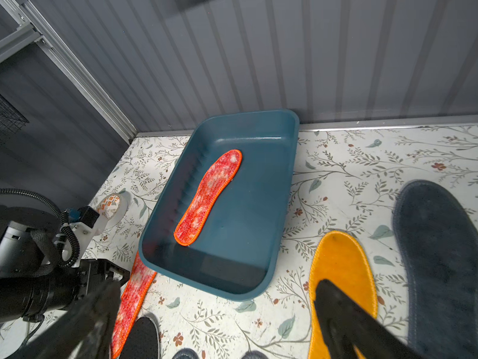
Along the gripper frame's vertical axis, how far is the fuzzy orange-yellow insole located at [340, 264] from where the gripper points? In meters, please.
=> down 0.150
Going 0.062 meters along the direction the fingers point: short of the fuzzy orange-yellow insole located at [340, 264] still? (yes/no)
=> Yes.
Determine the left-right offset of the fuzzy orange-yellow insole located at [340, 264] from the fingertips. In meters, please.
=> right 0.175
